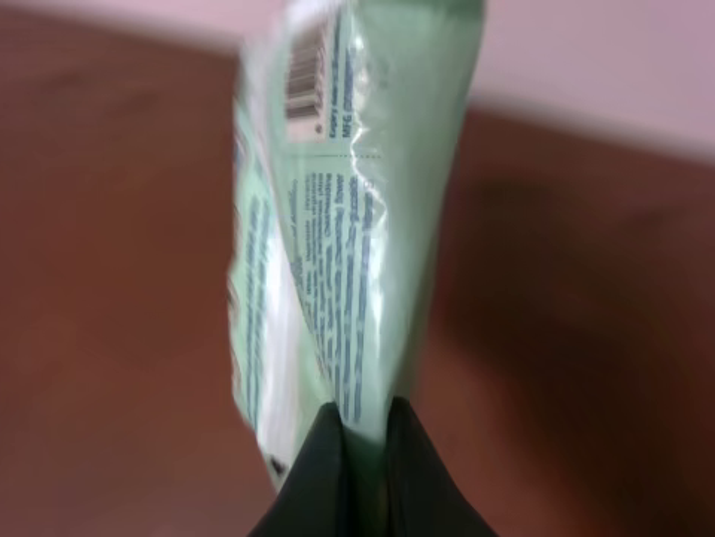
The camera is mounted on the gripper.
**Seen from the camera, which is farther off, the surface at (x=169, y=202) or the surface at (x=335, y=479)?**
The surface at (x=169, y=202), it's more distant.

**distance from the surface at (x=547, y=199) to the surface at (x=592, y=409)?**
Roughly 165 mm.

**Tell me how far into the scene the surface at (x=547, y=199) sits, measured from the camera.**
About 386 mm.

**Next, the distance between the surface at (x=169, y=202) and the surface at (x=607, y=91).**
Close to 355 mm.

**i need the depth for the surface at (x=592, y=409)**
Its depth is about 312 mm.

**For the log: distance between the surface at (x=548, y=73) and the surface at (x=140, y=358)?**
Somewhere around 370 mm.

**distance camera the surface at (x=140, y=358)**
It's about 328 mm away.

**Estimate the camera's range to the surface at (x=607, y=91).**
Estimated at 373 mm.

